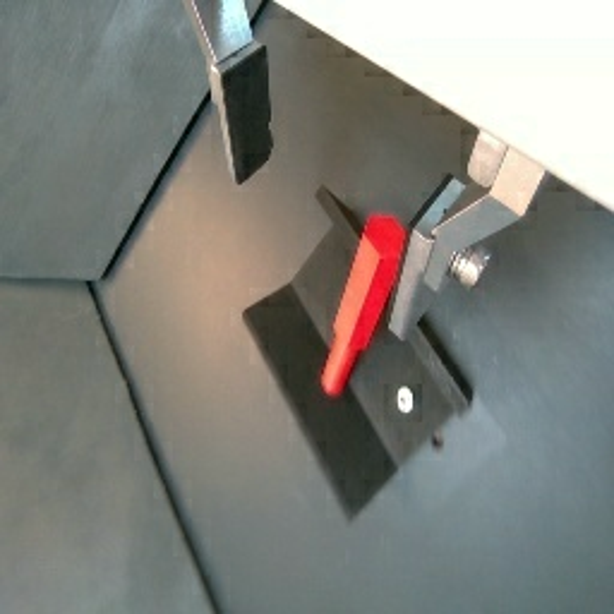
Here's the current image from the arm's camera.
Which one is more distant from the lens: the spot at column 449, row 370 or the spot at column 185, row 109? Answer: spot at column 185, row 109
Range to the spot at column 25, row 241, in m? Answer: 0.348
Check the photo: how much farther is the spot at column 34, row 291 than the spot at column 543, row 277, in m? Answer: 0.158
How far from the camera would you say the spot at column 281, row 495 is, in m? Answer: 0.274
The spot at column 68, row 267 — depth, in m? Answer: 0.360
